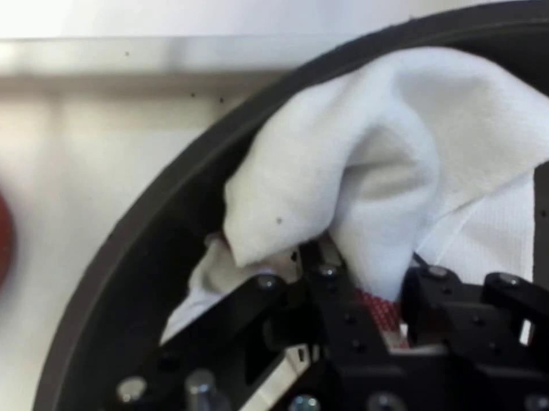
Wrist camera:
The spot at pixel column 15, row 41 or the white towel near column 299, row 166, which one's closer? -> The white towel near column 299, row 166.
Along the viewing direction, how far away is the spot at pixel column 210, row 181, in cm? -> 13.4 cm.
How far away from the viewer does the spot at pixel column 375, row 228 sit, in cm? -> 13.2 cm.
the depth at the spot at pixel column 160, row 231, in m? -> 0.134 m.
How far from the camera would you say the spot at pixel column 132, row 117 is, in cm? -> 17.3 cm.
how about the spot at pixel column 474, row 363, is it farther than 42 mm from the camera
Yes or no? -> Yes.
